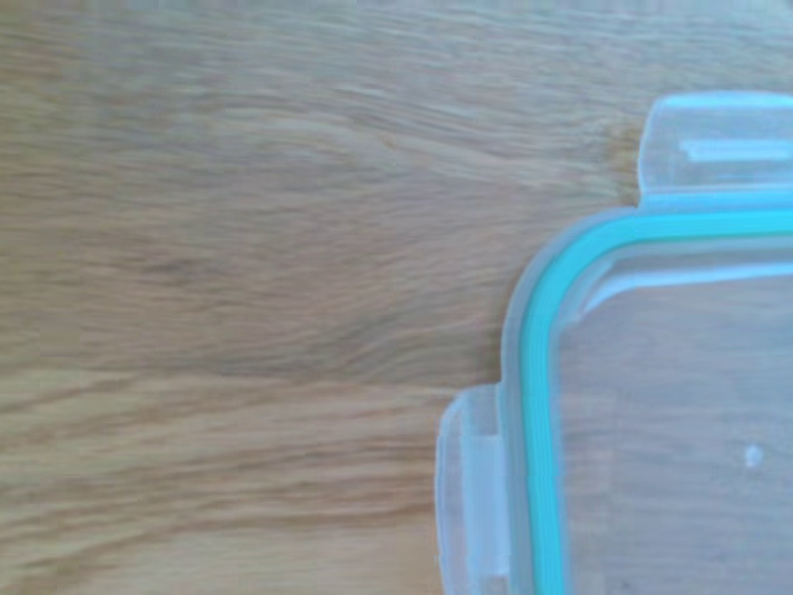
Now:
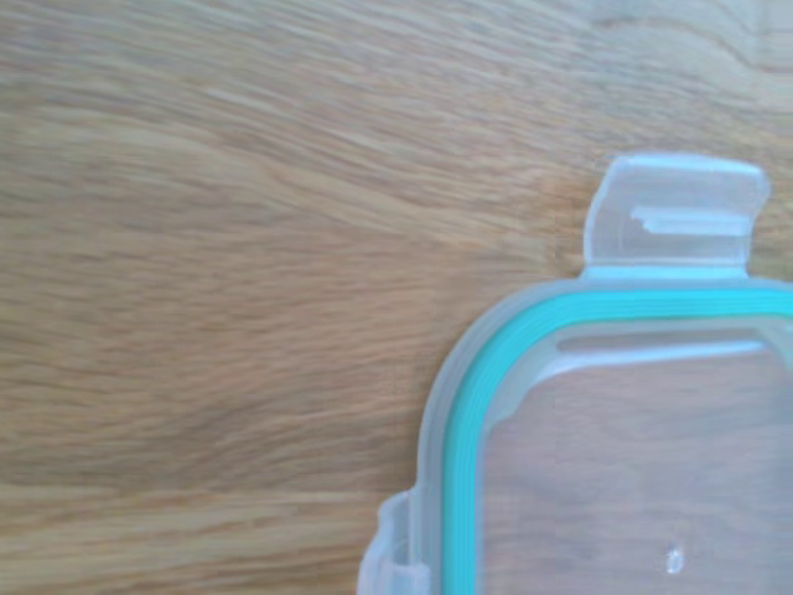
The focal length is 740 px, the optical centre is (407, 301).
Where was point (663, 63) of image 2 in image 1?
[712, 19]
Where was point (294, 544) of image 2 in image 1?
[425, 427]
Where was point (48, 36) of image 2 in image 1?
[224, 58]
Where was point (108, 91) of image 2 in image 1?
[266, 93]
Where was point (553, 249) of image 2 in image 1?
[625, 185]
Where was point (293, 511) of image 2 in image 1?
[422, 400]
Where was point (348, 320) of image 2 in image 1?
[453, 251]
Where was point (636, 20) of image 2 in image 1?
out of view
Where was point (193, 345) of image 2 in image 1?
[338, 274]
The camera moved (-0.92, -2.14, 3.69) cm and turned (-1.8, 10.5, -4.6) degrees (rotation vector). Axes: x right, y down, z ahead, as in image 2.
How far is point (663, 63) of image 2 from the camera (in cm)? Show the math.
Match in image 1: (712, 19)
Lens distortion: small
With the camera's turn undone = (712, 19) rotated by (1.8, -10.5, 4.6) degrees = (587, 28)
Shift in x = 587 - 663 = -76 px
Pixels from centre = 587 - 407 = 180 px
Depth = (focal length * move right - pixels from centre * move ahead) / shift = (740 * (-0.92) - 180 * 3.69) / (-76) = (-680.8 - 664.2) / (-76) = -1345 / (-76) = 17.7 cm
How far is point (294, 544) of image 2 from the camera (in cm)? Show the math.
Match in image 1: (425, 427)
Lens distortion: small
With the camera's turn undone = (425, 427) rotated by (1.8, -10.5, 4.6) degrees = (279, 400)
Shift in y = 400 - 544 = -144 px
Pixels from centre = 400 - 301 = 99 px
Depth = (focal length * move down - pixels from centre * move ahead) / shift = (740 * (-2.14) - 99 * 3.69) / (-144) = (-1583.6 - 365.31) / (-144) = -1948.91 / (-144) = 13.5 cm
